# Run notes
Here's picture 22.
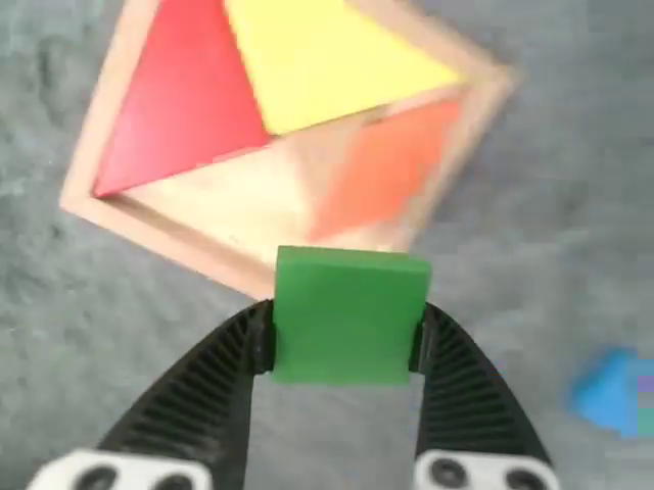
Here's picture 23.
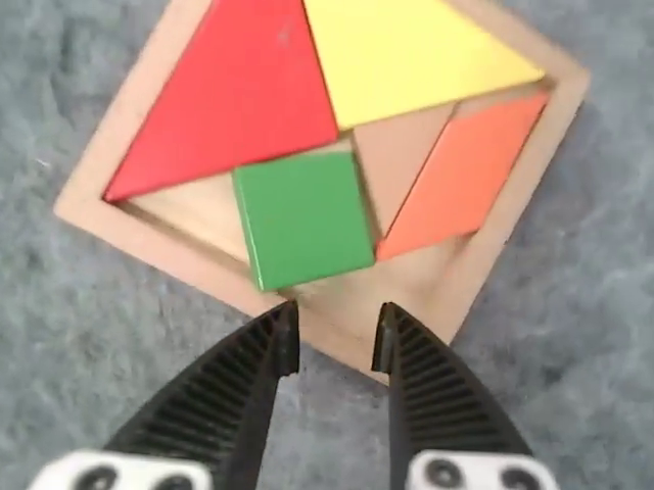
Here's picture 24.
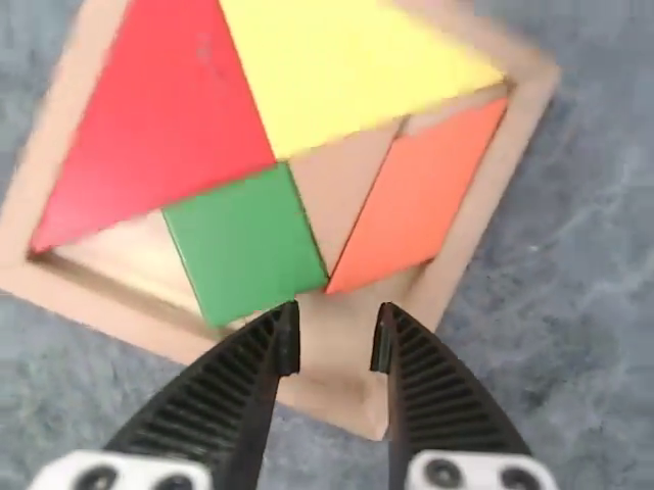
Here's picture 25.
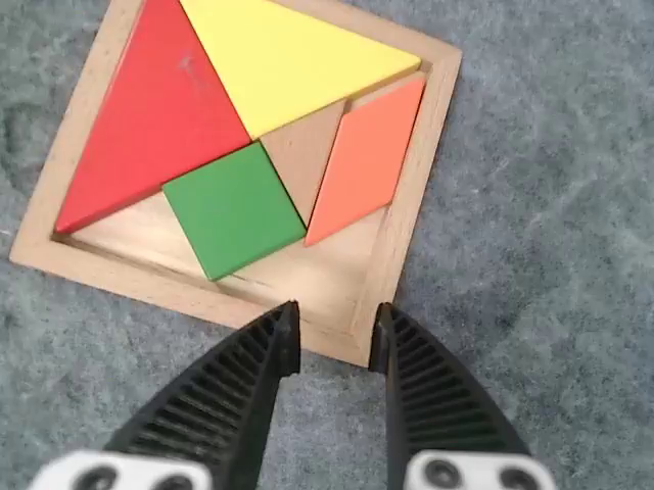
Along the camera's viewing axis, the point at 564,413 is 0.172 meters out.
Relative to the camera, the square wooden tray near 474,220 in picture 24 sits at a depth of 0.143 meters.
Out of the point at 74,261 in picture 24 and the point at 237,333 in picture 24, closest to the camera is the point at 237,333 in picture 24.
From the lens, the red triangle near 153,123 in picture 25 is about 0.160 meters away.
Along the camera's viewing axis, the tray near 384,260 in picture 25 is 0.164 meters out.
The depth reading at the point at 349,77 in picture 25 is 0.169 meters.
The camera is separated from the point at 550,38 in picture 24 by 0.143 meters.
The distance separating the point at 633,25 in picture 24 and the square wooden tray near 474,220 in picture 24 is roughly 0.080 meters.
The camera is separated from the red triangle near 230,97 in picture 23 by 0.137 meters.
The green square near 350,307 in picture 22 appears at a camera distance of 0.121 meters.
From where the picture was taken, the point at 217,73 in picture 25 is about 0.164 meters away.
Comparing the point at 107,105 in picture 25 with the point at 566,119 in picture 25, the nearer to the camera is the point at 107,105 in picture 25.
